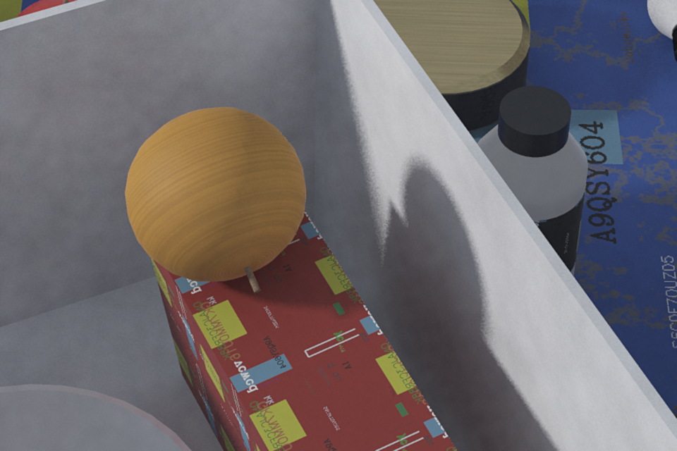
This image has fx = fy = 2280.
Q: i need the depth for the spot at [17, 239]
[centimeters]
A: 96
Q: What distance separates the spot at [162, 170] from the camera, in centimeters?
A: 84
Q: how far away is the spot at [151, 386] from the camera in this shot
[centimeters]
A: 98
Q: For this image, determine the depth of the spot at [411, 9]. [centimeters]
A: 110
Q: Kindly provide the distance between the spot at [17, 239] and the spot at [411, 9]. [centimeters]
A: 24
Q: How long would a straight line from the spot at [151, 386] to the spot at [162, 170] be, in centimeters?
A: 17
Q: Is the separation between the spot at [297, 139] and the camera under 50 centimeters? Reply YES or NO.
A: NO
